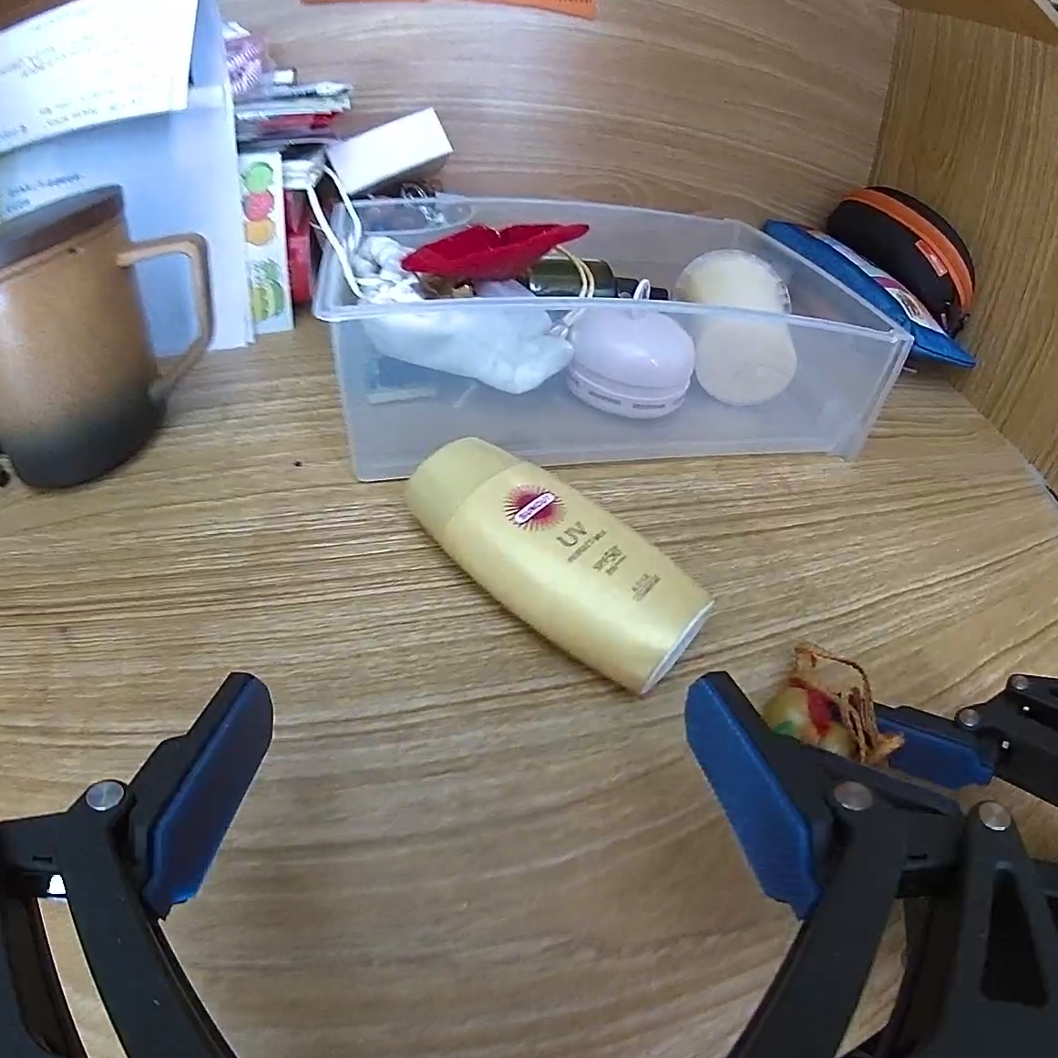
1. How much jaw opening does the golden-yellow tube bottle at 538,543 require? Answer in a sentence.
A grasp on the golden-yellow tube bottle at 538,543 requires a jaw opening of about 4.2 cm.
